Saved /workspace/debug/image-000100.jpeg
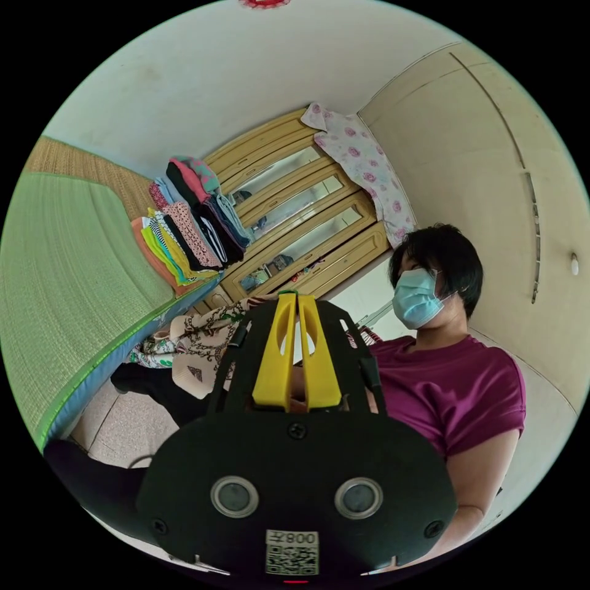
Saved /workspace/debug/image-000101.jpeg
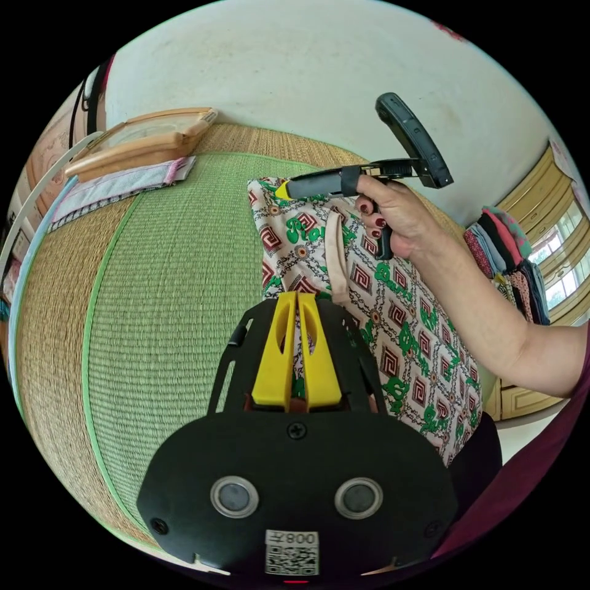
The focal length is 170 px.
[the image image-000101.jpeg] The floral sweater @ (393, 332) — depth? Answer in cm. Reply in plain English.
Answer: The floral sweater @ (393, 332) sits about 25 cm away.
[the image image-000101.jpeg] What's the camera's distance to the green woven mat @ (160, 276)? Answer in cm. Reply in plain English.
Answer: Somewhere near 17 cm.
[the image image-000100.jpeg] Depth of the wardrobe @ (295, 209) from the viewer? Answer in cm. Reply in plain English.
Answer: About 192 cm from the camera.
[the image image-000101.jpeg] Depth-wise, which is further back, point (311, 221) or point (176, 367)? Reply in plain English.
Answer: I'd go with point (311, 221).
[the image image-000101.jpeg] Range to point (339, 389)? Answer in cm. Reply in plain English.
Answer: Estimated at 6 cm.
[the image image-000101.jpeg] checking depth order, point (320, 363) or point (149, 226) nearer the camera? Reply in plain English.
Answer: Point (320, 363) is closest.
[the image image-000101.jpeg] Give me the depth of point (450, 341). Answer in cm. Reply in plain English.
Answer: Around 31 cm.
